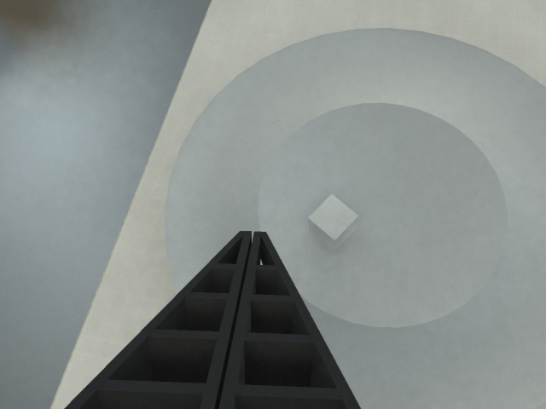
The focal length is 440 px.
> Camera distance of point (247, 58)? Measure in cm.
32.7 centimetres from the camera.
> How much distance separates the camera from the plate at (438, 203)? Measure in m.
About 0.260 metres from the camera.
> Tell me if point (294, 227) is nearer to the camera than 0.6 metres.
yep
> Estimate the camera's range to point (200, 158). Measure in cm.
Looks like 27.8 centimetres.
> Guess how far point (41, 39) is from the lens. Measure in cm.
Point (41, 39) sits about 131.9 centimetres away.
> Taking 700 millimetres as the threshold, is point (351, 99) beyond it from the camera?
nope
